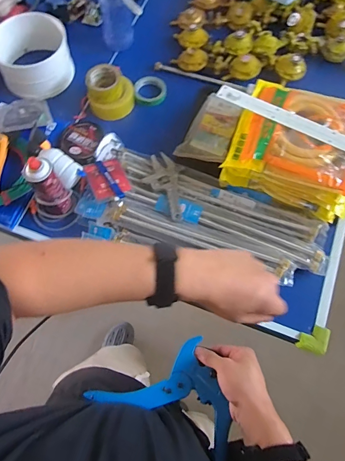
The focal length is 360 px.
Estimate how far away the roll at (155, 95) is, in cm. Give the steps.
Edge pixels: (134, 91), (167, 91)
Actual size ≈ 9.4 cm
Size in pixels = 167 − 134 = 33 px
Depth = focal length × actual size ÷ size in pixels = 360 × 9.4 ÷ 33 = 102.5 cm
